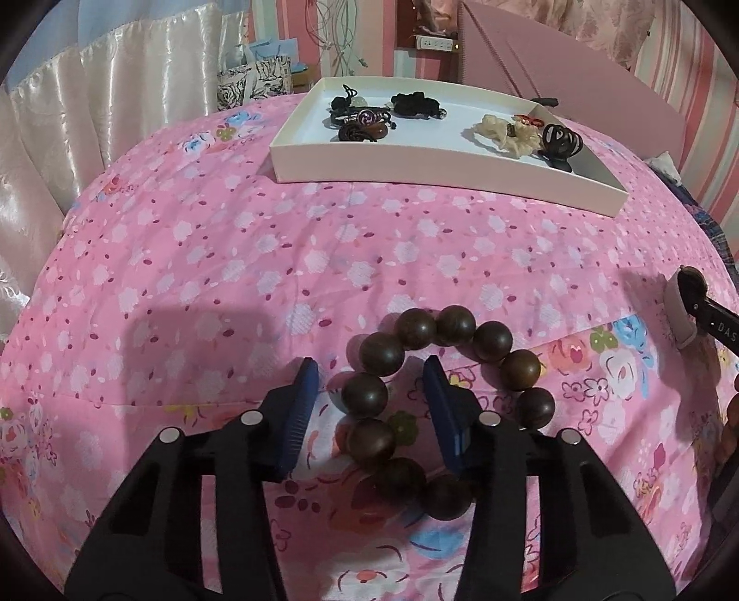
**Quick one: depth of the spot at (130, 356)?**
11.9cm

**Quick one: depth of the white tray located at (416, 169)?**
19.4cm

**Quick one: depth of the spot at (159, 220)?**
17.9cm

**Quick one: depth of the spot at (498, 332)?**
12.0cm

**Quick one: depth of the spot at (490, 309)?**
14.3cm

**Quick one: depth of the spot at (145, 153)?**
26.6cm

